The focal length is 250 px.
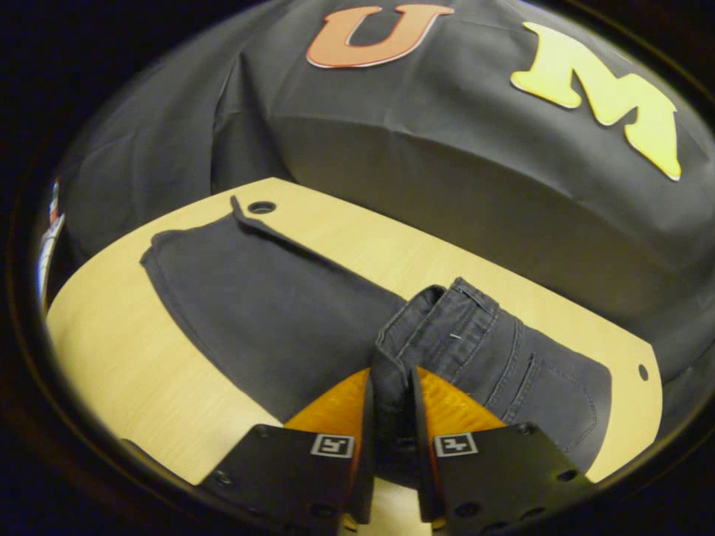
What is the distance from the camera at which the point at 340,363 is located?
0.170m

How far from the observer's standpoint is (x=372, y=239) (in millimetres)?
366

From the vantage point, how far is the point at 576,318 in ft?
0.883

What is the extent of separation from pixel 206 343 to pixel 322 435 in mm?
153

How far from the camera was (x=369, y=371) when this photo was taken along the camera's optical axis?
0.132 m

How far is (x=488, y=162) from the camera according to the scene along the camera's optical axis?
28.1cm

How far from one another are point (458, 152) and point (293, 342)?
0.354 m

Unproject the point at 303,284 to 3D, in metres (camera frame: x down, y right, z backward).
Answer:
(0.018, -0.055, -0.238)

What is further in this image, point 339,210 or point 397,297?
point 339,210

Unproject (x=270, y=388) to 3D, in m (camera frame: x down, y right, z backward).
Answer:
(0.097, -0.067, -0.144)

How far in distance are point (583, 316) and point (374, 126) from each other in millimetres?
538

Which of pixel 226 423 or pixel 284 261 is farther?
pixel 284 261

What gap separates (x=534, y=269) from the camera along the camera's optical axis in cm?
33.6

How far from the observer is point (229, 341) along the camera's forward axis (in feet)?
0.557

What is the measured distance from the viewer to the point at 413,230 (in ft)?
1.368

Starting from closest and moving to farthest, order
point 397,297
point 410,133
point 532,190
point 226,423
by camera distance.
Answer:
1. point 226,423
2. point 397,297
3. point 532,190
4. point 410,133

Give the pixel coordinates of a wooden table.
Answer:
[115,356]

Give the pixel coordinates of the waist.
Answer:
[435, 327]

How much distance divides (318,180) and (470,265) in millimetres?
347

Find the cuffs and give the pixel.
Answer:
(171, 246)
